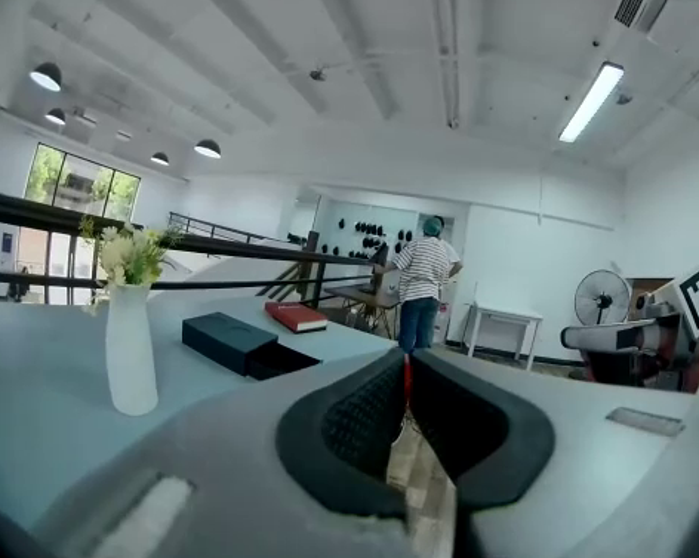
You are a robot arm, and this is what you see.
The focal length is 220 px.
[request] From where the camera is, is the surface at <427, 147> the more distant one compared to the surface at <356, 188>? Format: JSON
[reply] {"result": false}
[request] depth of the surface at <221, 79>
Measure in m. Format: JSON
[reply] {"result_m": 3.12}
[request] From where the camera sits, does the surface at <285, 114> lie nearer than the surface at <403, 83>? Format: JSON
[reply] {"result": false}
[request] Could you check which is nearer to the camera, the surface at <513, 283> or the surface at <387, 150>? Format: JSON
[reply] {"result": "surface at <513, 283>"}
